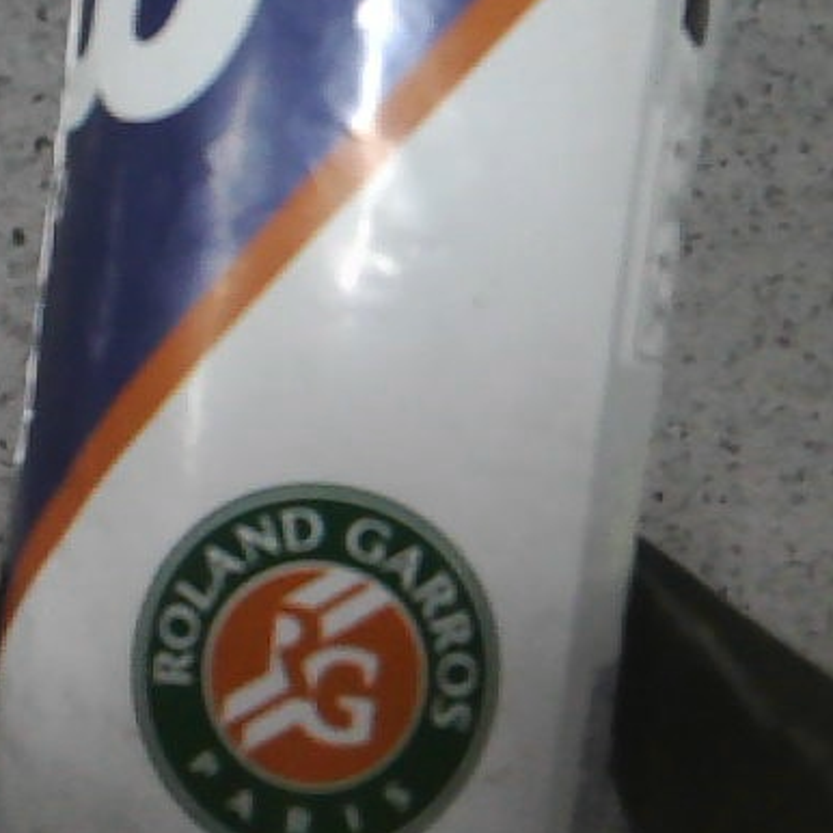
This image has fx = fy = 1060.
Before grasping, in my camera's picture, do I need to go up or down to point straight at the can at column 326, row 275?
The answer is up.
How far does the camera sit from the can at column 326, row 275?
Around 7.7 cm.
